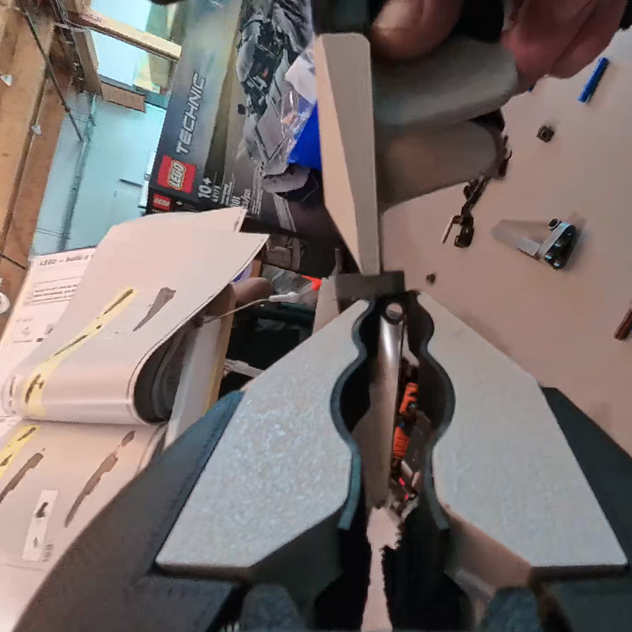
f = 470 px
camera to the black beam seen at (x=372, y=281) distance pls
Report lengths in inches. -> 5.6 inches.
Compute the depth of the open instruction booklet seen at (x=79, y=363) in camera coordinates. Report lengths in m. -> The open instruction booklet seen at (x=79, y=363) sits about 0.451 metres away.
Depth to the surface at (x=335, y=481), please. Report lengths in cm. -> It's about 7.4 centimetres away.
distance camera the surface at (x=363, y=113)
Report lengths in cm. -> Somewhere near 13.2 centimetres.
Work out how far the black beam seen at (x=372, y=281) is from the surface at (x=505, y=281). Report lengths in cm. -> I'd say 19.2 centimetres.
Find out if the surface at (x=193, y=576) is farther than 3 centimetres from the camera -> yes
